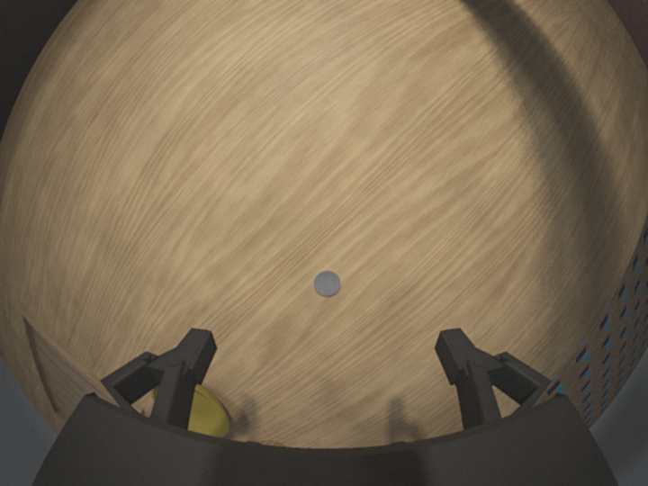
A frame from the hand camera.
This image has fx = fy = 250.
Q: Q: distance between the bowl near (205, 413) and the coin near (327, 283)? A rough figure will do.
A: 0.21 meters
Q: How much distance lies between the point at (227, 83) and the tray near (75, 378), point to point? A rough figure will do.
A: 0.48 meters
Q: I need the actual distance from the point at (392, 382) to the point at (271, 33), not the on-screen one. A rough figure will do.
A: 0.33 meters
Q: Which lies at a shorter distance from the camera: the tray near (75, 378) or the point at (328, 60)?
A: the point at (328, 60)
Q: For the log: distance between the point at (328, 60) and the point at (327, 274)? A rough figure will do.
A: 0.17 meters
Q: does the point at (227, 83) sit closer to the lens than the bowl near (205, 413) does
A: yes
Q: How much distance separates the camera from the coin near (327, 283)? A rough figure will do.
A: 0.19 meters
